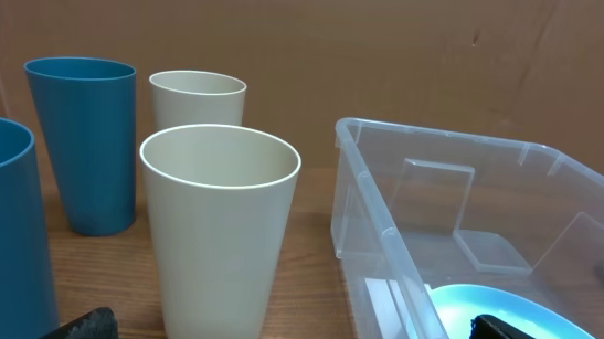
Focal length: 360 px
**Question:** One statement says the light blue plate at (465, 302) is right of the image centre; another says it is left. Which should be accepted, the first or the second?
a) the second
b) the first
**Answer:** b) the first

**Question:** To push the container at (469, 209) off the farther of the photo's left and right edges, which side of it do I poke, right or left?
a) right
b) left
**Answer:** a) right

